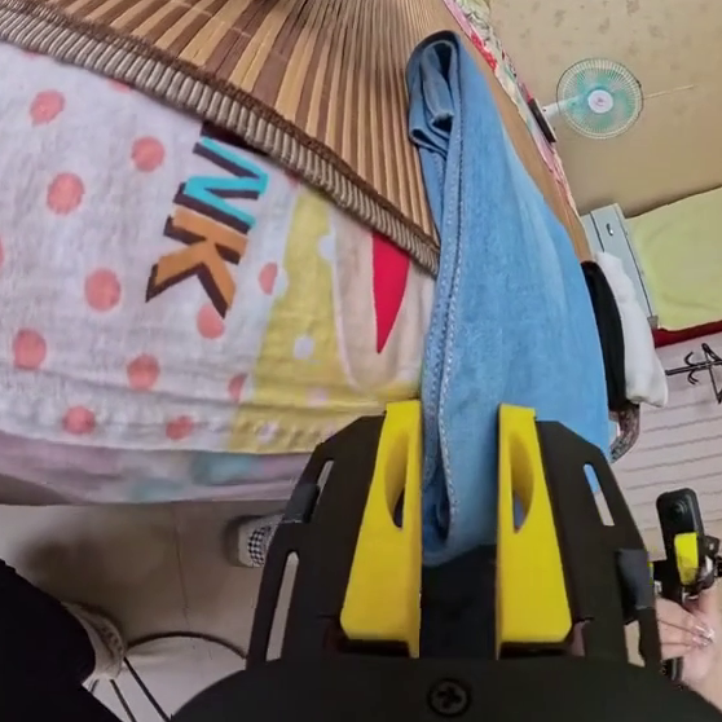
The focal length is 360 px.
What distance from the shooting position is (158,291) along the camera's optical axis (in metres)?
0.10

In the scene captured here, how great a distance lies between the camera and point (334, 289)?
0.14 m

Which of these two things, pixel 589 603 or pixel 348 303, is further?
pixel 348 303

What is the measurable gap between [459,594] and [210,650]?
0.67m

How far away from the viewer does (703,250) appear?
172.1 cm

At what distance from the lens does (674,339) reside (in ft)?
6.40

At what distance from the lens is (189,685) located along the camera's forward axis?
22.98 inches

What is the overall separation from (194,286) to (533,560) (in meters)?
0.12

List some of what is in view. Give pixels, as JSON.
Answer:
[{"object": "patchwork bedsheet", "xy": [86, 259]}, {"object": "striped bamboo mat", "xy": [267, 39]}, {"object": "blue jeans", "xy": [500, 298]}]

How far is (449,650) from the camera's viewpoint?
0.32m

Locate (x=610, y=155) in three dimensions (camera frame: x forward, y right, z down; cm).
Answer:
(178.4, 145.8, -139.9)

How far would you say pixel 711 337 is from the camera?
5.875 feet

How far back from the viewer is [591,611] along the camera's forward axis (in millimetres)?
48

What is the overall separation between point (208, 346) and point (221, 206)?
0.143ft

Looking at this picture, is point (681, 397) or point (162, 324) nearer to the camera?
point (162, 324)

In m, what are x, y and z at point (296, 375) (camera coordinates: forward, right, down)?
(0.143, -0.025, 0.005)

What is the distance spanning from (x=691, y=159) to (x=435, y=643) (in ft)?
9.72

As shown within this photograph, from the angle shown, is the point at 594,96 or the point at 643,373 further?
the point at 594,96
